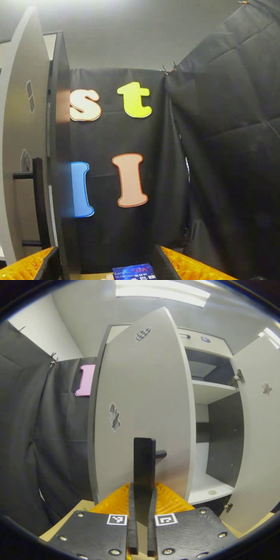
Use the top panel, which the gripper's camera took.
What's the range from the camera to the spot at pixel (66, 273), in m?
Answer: Roughly 0.320 metres
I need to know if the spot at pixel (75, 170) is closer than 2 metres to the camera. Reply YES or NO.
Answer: YES
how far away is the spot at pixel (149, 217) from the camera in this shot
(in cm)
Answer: Roughly 93.2 centimetres
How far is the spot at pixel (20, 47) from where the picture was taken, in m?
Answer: Roughly 0.196 metres
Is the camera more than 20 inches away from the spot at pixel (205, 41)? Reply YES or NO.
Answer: YES
